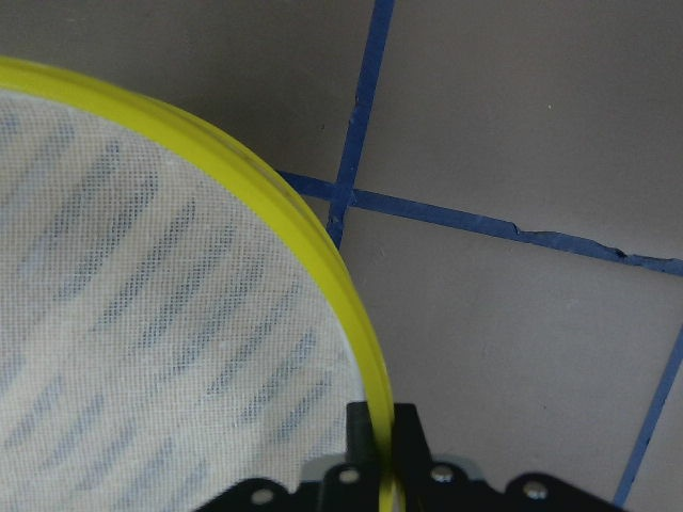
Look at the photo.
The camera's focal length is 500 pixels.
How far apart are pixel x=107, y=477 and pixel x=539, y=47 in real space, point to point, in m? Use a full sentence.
The real-world distance between pixel x=107, y=477 and pixel x=539, y=47 is approximately 0.283 meters.
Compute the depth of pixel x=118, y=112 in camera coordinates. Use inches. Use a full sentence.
The range from the camera to pixel x=118, y=112 is 4.7 inches.
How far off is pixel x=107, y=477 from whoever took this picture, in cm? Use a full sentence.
The estimated depth of pixel x=107, y=477 from the camera is 18.1 centimeters.
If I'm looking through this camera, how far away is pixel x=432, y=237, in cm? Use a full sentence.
Along the camera's viewing axis, pixel x=432, y=237 is 28.2 centimeters out.
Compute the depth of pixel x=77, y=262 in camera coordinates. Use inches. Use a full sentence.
The distance from the camera to pixel x=77, y=262 is 6.5 inches.
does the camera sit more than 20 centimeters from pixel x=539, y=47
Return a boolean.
true
